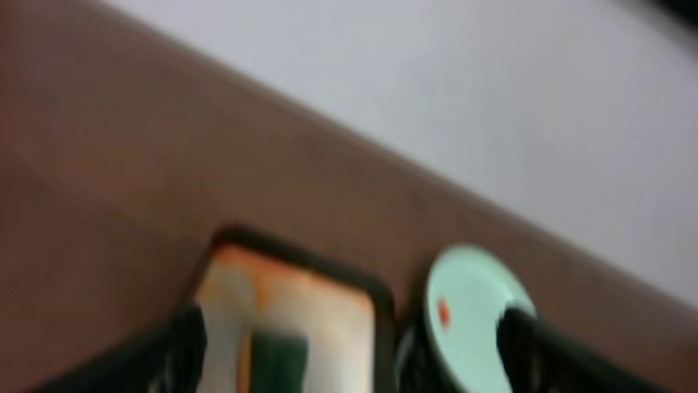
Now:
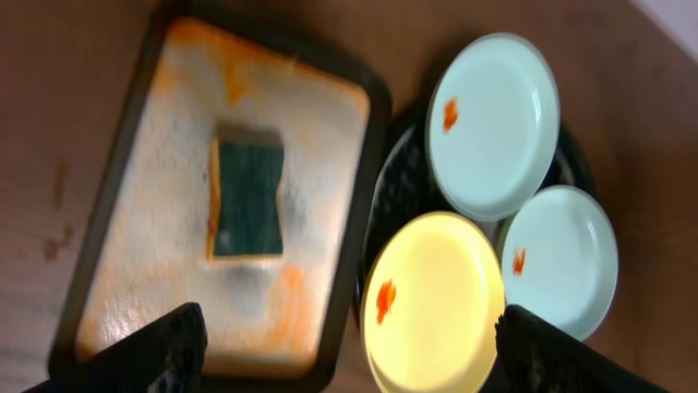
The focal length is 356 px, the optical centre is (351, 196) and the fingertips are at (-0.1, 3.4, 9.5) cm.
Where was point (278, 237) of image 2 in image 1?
out of view
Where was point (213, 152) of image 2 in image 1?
[243, 350]
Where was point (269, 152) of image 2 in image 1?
[294, 351]
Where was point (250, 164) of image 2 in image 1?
[277, 361]
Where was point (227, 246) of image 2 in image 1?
out of view
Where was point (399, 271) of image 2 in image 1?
out of view
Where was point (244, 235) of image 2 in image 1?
out of view
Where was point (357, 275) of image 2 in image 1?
out of view
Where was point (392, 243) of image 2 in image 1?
out of view
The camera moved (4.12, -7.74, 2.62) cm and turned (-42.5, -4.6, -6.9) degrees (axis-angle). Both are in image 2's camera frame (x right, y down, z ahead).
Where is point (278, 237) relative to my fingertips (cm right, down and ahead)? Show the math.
Match in image 1: out of view, so can't triangulate
Depth ≈ 27.3 cm
Right of the camera = (x - centre x) · depth / focal length = (278 - 351) · 27.3 / 356 = -5.6 cm
Down from the camera = (y - centre y) · depth / focal length = (237 - 196) · 27.3 / 356 = 3.1 cm
From the fingertips = (right, down, depth) - fingertips = (-5.6, 3.1, 27.3) - (-0.1, 3.4, 9.5) = (-5.5, -0.3, 17.8) cm
Is that point where the fingertips would close? no
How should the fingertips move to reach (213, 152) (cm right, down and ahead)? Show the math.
Match in image 1: (243, 350)
Lens distortion: small
With the camera's turn undone = (243, 350) rotated by (42.5, 4.6, 6.9) degrees = (276, 61)
Disparity in y = 61 - 152 = -91 px
Pixels from centre = 61 - 196 = -135 px
Depth = (focal length · move down - pixels from centre · move ahead) / disparity = (356 · (-7.74) - (-135) · 2.62) / (-91) = (-2755.44 - (-353.7)) / (-91) = -2401.74 / (-91) = 26.4 cm
Right of the camera = (x - centre x) · depth / focal length = (213 - 351) · 26.4 / 356 = -10.2 cm
Down from the camera = (y - centre y) · depth / focal length = (152 - 196) · 26.4 / 356 = -3.3 cm
From the fingertips = (right, down, depth) - fingertips = (-10.2, -3.3, 26.4) - (-0.1, 3.4, 9.5) = (-10.1, -6.7, 16.9) cm
Is that point where the fingertips would close? no
